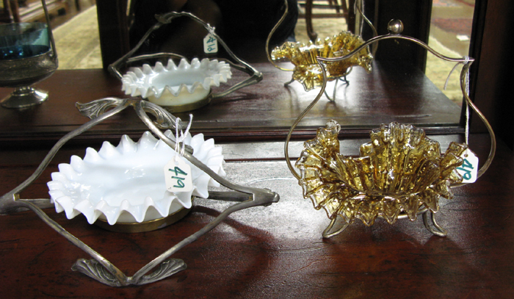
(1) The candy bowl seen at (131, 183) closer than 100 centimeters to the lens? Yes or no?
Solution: yes
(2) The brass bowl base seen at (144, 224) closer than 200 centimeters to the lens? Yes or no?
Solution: yes
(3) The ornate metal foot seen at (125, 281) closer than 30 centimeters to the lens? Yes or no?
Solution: no
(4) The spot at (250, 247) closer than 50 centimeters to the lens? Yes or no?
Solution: no
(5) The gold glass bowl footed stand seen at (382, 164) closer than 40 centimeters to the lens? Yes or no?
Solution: no
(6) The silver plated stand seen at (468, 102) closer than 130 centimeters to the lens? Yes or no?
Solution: yes
